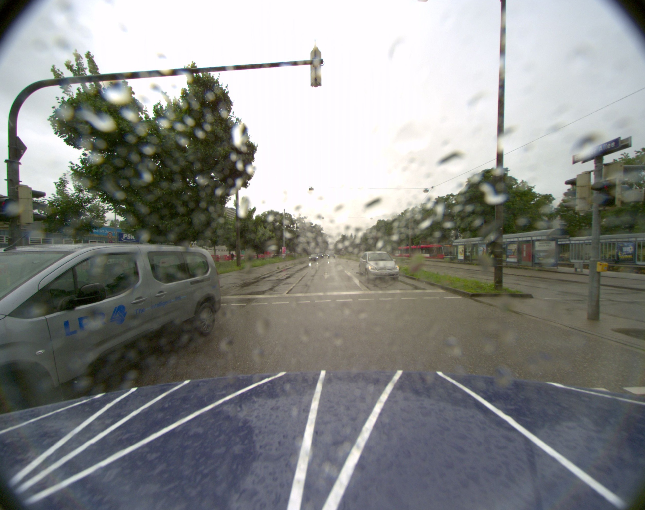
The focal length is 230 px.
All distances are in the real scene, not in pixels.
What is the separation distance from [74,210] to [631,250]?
1792 inches

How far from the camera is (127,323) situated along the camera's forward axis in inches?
110

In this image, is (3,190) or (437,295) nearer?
(3,190)

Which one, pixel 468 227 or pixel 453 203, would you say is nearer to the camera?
pixel 468 227

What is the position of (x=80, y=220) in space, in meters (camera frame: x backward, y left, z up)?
(-15.56, 16.70, 2.56)

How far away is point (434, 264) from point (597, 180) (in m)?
27.1

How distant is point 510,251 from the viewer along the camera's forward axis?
21031mm

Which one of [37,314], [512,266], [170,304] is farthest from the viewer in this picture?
[512,266]

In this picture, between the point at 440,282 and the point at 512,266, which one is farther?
the point at 512,266

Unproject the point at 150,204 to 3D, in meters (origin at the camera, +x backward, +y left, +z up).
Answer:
(-11.03, 8.45, 2.56)

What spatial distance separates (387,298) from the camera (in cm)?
803

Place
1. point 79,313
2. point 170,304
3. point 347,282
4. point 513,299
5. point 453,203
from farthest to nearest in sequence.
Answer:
point 453,203 > point 347,282 > point 513,299 > point 170,304 > point 79,313

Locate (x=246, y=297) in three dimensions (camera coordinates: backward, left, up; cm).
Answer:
(-920, 312, -163)

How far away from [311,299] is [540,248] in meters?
20.5

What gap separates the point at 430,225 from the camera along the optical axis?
2445 inches

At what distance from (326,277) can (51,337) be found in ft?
44.2

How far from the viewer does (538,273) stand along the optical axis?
55.3 ft

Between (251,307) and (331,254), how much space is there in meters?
53.1

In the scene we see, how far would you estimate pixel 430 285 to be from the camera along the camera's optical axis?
1006cm

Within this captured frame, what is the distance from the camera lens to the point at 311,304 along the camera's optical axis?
25.0 ft

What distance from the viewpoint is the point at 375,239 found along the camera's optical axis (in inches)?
2636

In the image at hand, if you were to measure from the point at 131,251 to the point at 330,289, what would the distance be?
1923 centimetres

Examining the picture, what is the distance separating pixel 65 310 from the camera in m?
2.18
